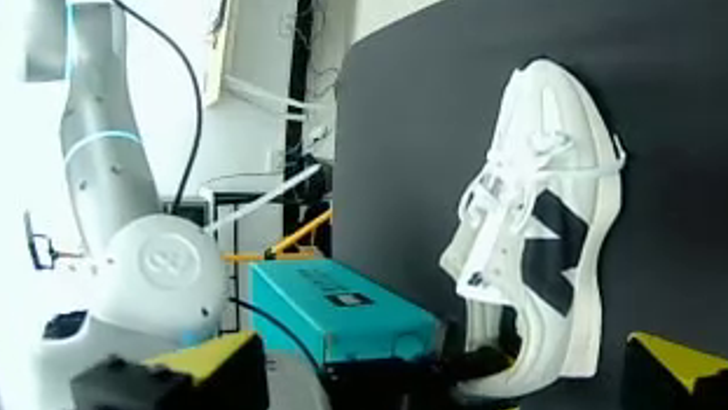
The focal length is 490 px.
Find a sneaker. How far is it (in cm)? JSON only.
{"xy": [537, 214], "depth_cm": 37.0}
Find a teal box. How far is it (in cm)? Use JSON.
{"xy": [340, 315], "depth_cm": 58.5}
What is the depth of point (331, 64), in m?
3.068
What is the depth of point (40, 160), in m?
2.372
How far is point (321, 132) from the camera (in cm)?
316.5
